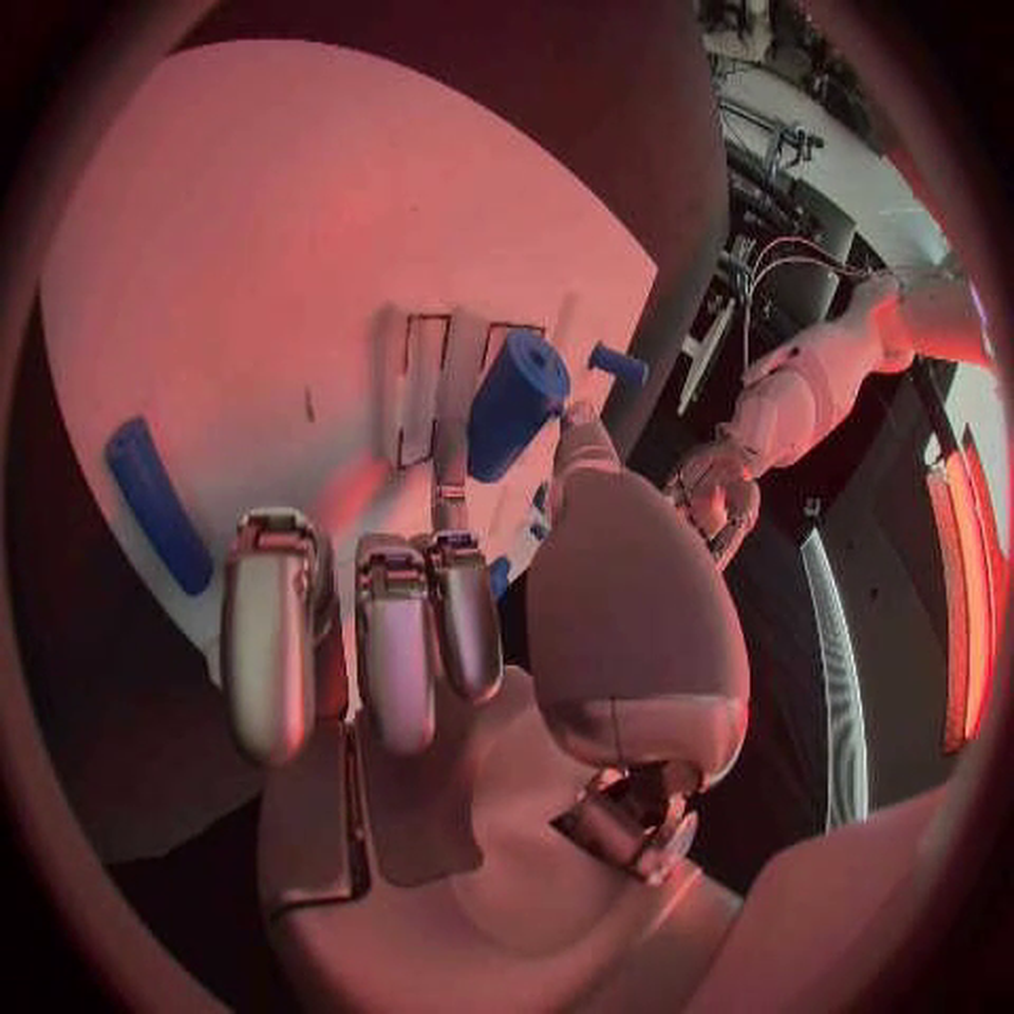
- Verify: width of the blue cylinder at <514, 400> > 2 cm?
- yes
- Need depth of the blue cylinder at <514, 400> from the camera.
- 11 cm
